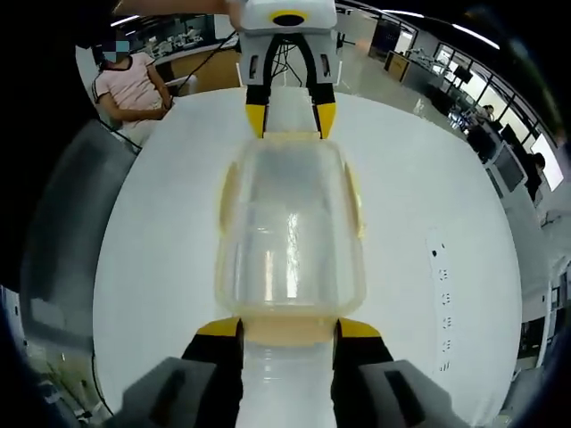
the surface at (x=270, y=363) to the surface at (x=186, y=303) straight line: 0.124 metres
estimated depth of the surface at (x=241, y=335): 0.088 metres
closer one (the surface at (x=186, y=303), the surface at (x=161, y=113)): the surface at (x=186, y=303)
